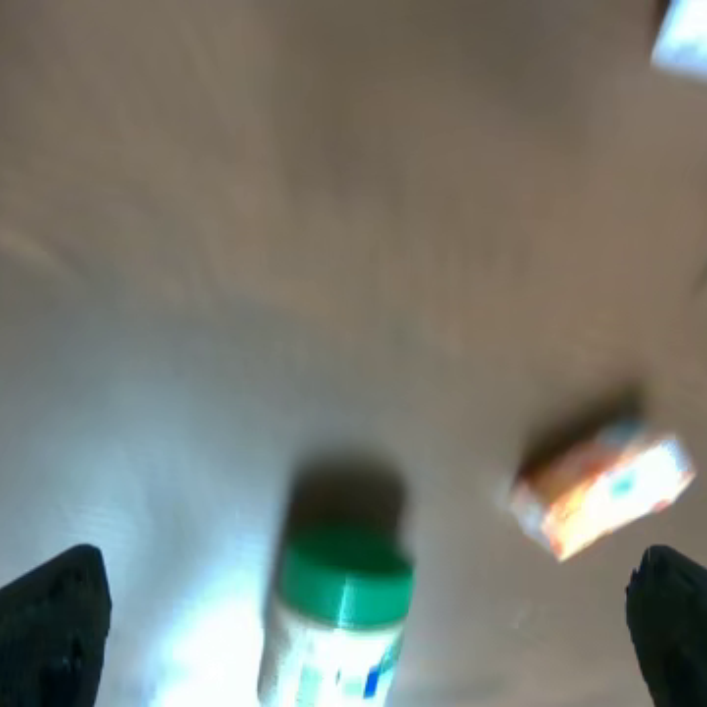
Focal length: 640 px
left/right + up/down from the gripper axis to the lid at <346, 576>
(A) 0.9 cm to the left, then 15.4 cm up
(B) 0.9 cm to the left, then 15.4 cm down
(B) 0.9 cm to the left, then 15.4 cm down
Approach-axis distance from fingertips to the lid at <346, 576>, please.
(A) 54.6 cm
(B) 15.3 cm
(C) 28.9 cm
(B) 15.3 cm
